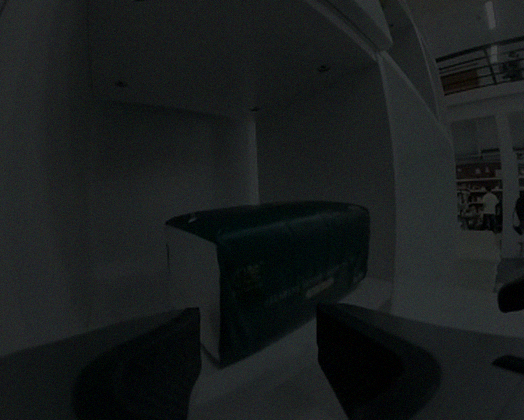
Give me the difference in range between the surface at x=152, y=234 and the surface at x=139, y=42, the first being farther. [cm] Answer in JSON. {"answer_cm": 14.6}
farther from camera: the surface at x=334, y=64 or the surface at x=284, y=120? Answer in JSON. {"answer": "surface at x=284, y=120"}
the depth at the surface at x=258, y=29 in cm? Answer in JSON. {"answer_cm": 14.4}
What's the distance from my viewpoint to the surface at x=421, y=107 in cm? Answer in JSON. {"answer_cm": 31.4}
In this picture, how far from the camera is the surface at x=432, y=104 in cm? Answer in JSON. {"answer_cm": 43.1}
